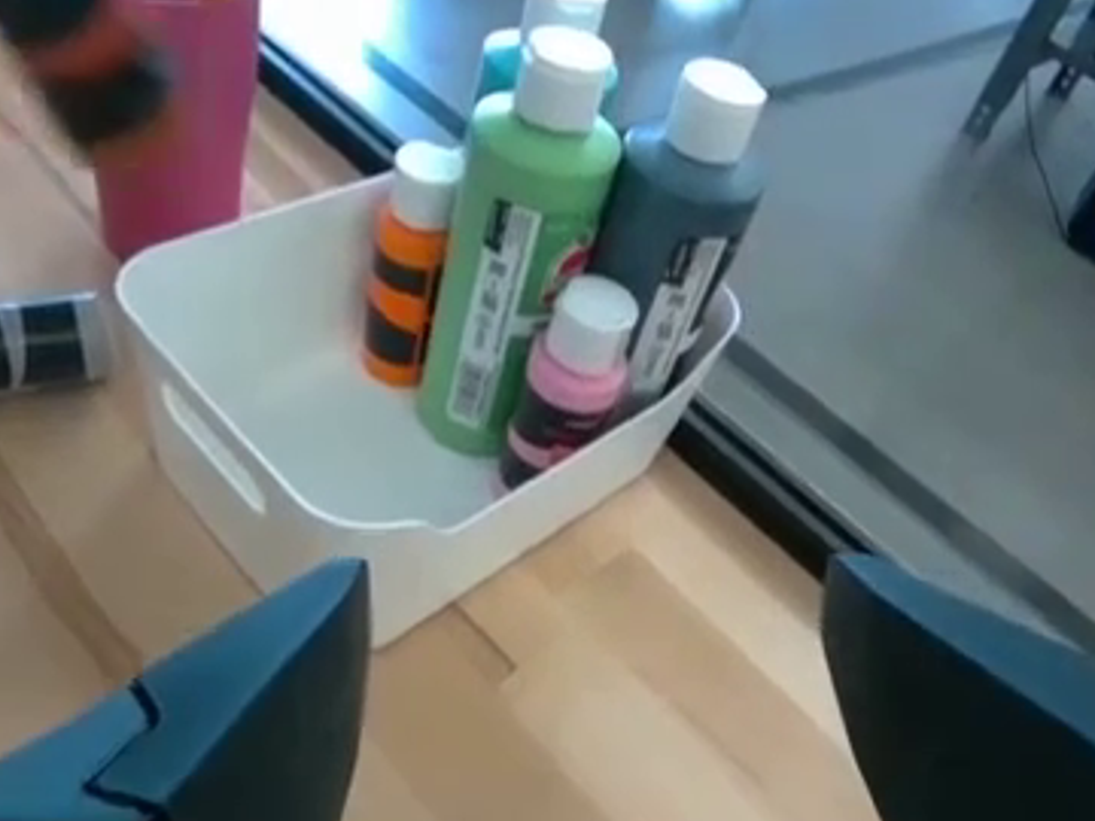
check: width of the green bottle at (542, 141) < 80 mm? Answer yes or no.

yes

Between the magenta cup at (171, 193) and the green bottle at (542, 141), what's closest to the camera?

the green bottle

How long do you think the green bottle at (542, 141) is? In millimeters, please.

158 mm

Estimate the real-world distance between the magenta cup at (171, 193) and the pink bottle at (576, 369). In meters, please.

0.200 m

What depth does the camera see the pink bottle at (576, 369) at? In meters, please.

0.328 m

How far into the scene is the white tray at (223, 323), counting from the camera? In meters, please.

0.367 m

